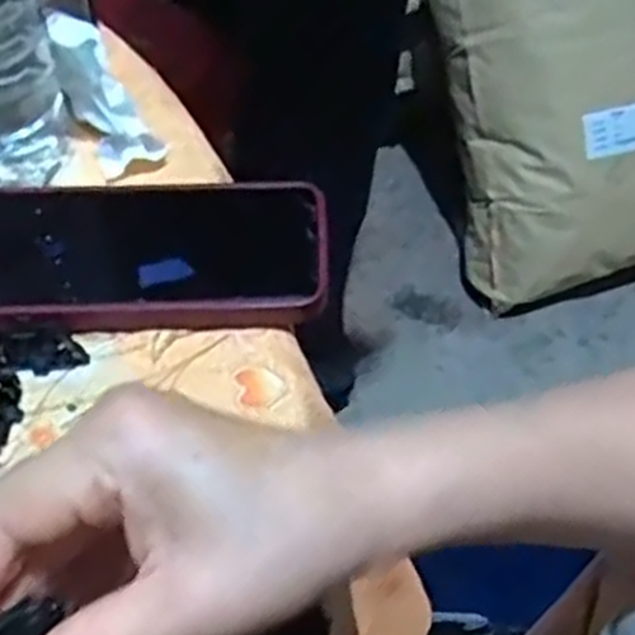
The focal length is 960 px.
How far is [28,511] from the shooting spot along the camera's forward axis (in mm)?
232

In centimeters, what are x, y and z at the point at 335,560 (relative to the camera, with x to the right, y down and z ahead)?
(0.5, 6.1, 23.4)

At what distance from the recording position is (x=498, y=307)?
1.464 m

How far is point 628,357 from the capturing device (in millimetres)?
1469

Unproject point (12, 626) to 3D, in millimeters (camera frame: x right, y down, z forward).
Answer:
(-77, 78, 239)

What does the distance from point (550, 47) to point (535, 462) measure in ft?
3.811

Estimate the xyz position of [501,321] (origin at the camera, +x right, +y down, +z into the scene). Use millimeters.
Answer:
(283, 10, 1468)

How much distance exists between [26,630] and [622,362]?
133.9cm

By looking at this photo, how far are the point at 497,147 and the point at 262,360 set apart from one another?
3.517 ft

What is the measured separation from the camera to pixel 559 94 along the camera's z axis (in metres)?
1.361

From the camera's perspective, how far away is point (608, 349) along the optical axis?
4.795 feet

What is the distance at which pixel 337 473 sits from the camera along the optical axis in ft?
0.789

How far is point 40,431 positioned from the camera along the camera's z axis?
0.365 m

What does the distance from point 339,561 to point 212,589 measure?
1.25 inches

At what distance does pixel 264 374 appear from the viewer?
38.2 centimetres

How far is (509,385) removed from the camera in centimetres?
146.1

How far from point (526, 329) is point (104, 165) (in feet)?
3.560

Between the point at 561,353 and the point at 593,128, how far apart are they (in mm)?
333
